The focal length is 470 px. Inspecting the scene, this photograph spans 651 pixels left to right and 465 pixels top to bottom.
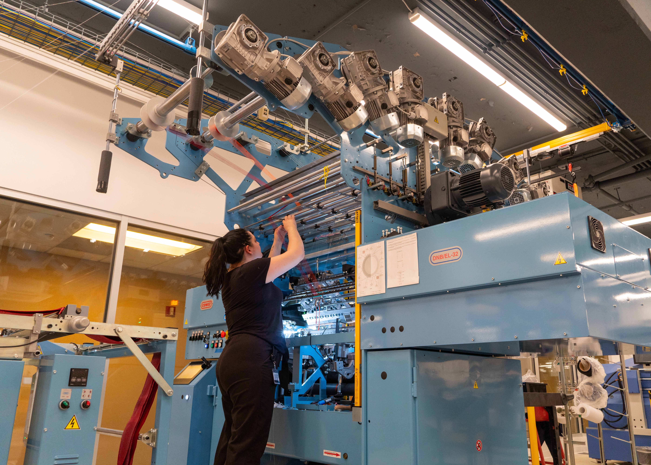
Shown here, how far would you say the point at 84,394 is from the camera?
9.17 feet

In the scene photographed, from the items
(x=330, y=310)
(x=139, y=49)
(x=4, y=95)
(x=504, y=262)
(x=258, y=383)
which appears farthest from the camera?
(x=139, y=49)

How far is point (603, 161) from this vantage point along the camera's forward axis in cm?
745

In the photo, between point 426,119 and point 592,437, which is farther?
point 592,437

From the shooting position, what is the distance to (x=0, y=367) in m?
2.49

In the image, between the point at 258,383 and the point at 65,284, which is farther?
the point at 65,284

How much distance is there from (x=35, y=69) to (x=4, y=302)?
2.28 metres

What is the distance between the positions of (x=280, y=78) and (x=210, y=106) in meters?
3.40

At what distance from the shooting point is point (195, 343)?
4020mm

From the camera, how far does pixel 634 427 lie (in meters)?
6.00

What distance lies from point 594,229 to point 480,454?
4.30 ft

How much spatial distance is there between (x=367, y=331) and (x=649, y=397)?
5.31m

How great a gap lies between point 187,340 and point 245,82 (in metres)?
2.47

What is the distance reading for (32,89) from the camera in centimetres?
462

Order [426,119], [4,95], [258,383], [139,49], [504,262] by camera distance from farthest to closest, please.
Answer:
1. [139,49]
2. [4,95]
3. [426,119]
4. [258,383]
5. [504,262]

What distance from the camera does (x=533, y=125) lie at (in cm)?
646

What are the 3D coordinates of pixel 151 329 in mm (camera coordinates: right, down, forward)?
(-1083, 606, 2939)

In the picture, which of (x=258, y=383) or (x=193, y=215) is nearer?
(x=258, y=383)

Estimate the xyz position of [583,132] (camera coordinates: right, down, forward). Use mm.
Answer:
(3279, -1273, 6008)

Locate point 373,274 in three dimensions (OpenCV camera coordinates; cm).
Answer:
(26, 23, 255)

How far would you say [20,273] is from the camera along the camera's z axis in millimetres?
4426

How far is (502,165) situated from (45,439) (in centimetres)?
288

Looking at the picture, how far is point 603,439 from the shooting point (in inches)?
228
